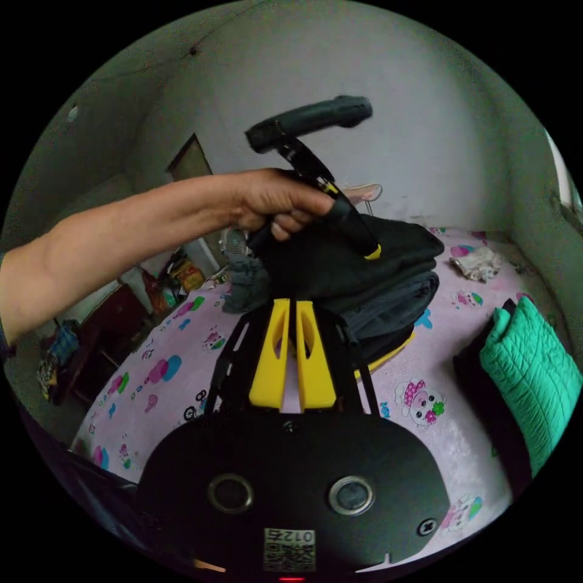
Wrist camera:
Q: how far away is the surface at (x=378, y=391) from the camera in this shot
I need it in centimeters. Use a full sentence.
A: The surface at (x=378, y=391) appears at a camera distance of 22.9 cm.
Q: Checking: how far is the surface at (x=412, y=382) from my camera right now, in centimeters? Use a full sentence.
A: The estimated depth of the surface at (x=412, y=382) from the camera is 21.7 cm.
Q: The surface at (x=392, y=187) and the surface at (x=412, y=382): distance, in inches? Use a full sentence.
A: Taking depth into account, the surface at (x=392, y=187) and the surface at (x=412, y=382) are 41.0 in apart.
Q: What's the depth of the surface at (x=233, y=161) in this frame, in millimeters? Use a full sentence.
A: Relative to the camera, the surface at (x=233, y=161) sits at a depth of 1065 mm.
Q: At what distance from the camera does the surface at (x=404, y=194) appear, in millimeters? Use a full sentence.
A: The camera sees the surface at (x=404, y=194) at a depth of 768 mm.
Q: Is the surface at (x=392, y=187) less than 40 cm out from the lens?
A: Nope
